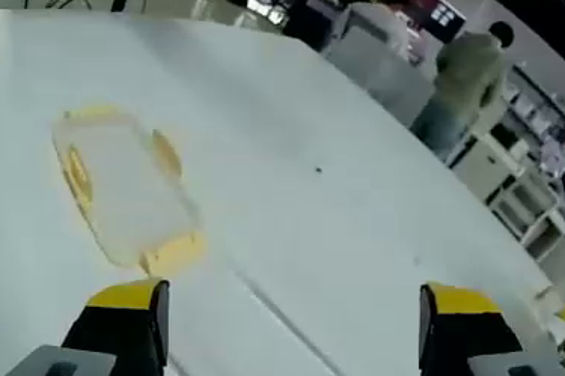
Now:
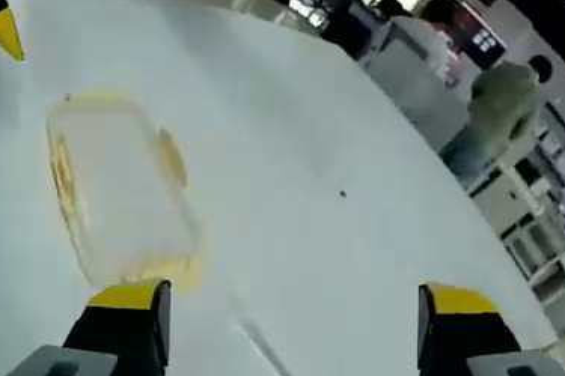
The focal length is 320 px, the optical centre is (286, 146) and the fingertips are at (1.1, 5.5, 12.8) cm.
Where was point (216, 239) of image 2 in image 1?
[214, 217]
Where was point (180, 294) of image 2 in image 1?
[188, 267]
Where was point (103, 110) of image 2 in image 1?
[102, 122]
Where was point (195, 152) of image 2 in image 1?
[185, 149]
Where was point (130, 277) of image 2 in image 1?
[148, 254]
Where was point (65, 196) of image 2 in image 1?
[82, 194]
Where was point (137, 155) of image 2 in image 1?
[136, 155]
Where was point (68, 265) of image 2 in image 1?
[91, 250]
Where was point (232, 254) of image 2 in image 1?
[229, 228]
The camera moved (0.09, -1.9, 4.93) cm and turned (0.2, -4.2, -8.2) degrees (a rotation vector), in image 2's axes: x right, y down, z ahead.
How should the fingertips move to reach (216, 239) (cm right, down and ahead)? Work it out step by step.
Match in image 1: (214, 217)
Lens distortion: too large to triangulate
Estimated depth ≈ 26.8 cm
Right of the camera ≈ -6.2 cm
Down from the camera ≈ 8.2 cm
From the fingertips = (right, down, depth) − fingertips = (-6.2, 8.2, 26.8) − (1.1, 5.5, 12.8) = (-7.3, 2.7, 14.0) cm
Would closing now pinch that exact spot? no
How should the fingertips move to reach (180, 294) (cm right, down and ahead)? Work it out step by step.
Match in image 1: (188, 267)
Lens distortion: too large to triangulate
Estimated depth ≈ 21.2 cm
Right of the camera ≈ -8.0 cm
Down from the camera ≈ 11.1 cm
From the fingertips = (right, down, depth) − fingertips = (-8.0, 11.1, 21.2) − (1.1, 5.5, 12.8) = (-9.1, 5.6, 8.4) cm
Would closing now pinch that exact spot? no
